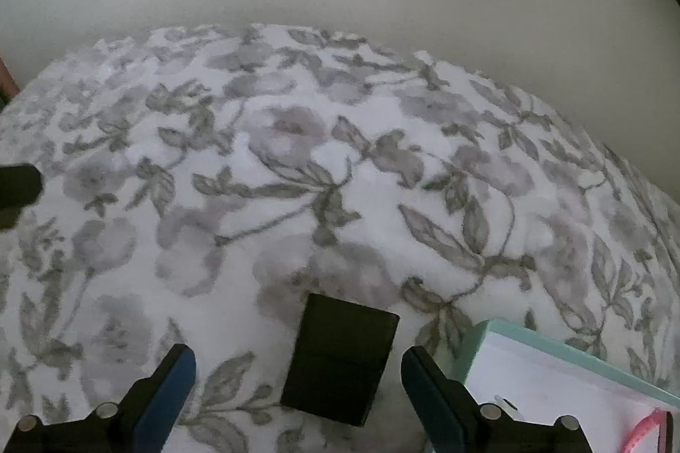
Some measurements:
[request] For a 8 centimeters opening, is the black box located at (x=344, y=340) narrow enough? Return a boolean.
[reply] True
